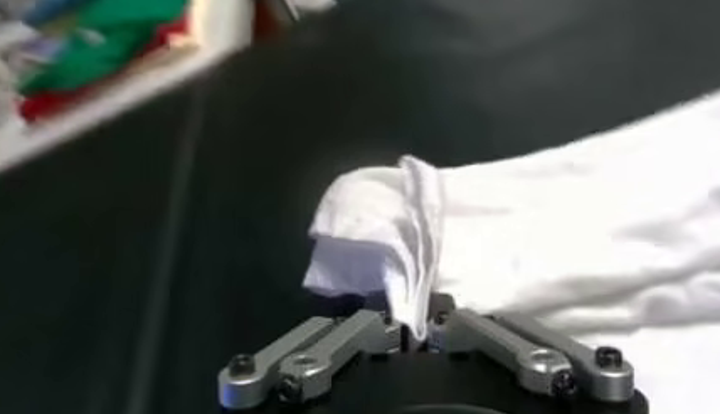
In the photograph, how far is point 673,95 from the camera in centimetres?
30.0

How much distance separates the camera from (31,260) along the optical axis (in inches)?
19.27

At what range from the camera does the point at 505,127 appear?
13.44 inches

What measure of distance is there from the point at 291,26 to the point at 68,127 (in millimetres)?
292

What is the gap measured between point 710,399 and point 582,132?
0.15 metres

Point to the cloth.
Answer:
(404, 238)

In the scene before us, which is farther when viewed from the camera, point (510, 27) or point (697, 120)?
point (510, 27)

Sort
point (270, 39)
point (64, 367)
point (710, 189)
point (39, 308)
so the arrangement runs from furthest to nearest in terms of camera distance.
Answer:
1. point (270, 39)
2. point (39, 308)
3. point (64, 367)
4. point (710, 189)

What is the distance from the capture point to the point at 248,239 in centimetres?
38.3

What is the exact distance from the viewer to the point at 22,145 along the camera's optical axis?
663 millimetres

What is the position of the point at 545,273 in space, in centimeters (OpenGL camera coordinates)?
(8.3, -2.9, -24.5)

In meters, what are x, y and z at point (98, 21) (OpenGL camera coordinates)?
(-0.350, 0.249, -0.737)

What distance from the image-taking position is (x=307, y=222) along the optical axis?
1.205ft

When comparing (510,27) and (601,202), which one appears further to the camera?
(510,27)

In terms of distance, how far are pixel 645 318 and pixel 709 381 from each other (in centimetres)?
3.4

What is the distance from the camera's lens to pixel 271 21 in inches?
43.50

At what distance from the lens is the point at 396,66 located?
433 millimetres

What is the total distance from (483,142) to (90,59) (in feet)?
1.71
